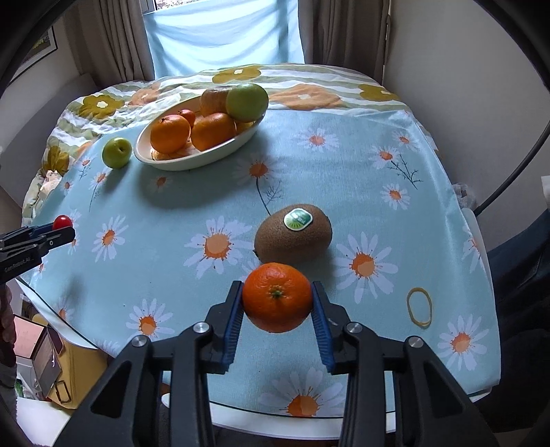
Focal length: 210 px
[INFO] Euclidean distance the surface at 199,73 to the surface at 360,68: 40.2 inches
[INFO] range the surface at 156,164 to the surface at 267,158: 5.3 inches
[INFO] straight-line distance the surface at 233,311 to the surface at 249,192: 6.2 inches
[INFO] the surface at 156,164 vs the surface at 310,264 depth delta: 1.1 inches
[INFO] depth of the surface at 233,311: 3.5 inches
